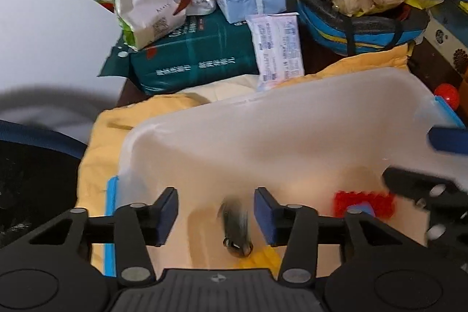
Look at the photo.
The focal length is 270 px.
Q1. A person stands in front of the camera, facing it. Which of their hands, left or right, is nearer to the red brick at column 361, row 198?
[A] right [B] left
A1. B

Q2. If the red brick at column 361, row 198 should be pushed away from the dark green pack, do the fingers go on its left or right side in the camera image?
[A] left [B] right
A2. A

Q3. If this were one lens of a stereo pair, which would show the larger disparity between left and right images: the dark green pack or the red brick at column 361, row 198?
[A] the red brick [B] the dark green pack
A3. A

